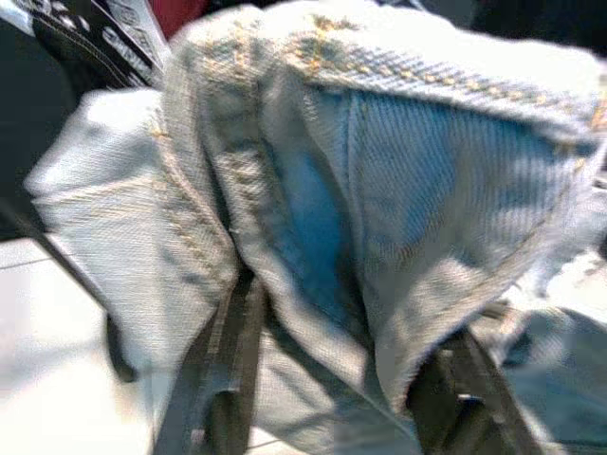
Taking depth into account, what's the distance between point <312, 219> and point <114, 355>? 77.9 centimeters.
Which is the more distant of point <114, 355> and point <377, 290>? Point <114, 355>.
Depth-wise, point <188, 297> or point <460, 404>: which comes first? Point <460, 404>.
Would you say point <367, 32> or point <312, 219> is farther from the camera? Point <312, 219>.
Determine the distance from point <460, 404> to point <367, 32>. 6.9 centimeters.
